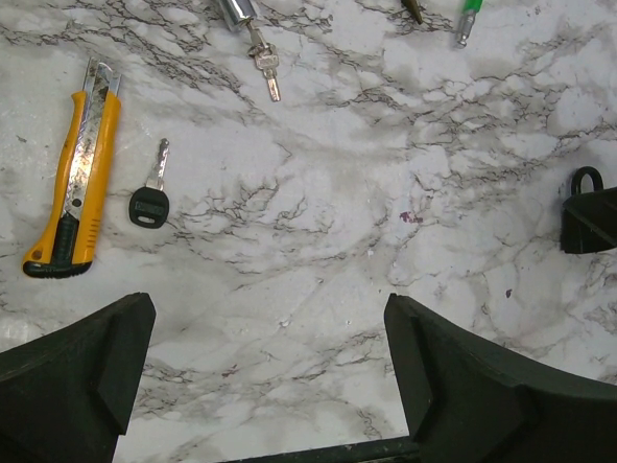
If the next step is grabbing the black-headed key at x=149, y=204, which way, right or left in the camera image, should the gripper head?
left
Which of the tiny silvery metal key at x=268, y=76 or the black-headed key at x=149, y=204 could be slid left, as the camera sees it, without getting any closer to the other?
the black-headed key
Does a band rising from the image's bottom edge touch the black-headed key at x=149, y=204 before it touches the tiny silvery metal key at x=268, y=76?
yes
